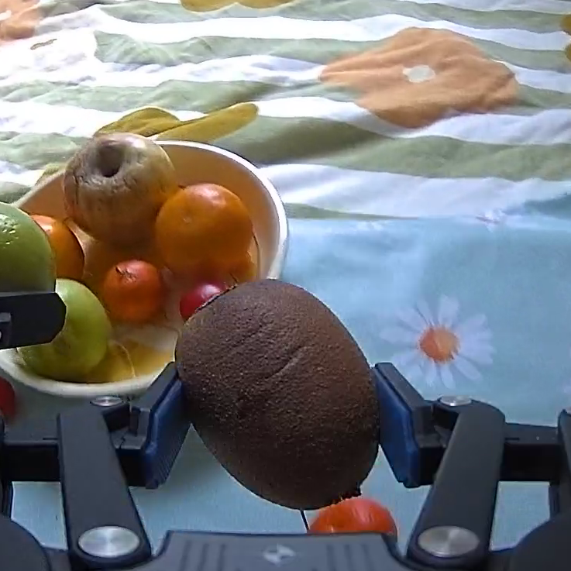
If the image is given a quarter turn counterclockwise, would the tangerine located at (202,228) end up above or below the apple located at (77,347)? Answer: above
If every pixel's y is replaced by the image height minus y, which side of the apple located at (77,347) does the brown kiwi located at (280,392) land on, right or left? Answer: right
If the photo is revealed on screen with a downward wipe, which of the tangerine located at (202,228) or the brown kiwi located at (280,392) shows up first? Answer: the tangerine
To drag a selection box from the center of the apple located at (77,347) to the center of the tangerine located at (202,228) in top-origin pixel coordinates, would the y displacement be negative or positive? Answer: negative
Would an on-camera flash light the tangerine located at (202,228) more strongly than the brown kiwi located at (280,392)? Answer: no
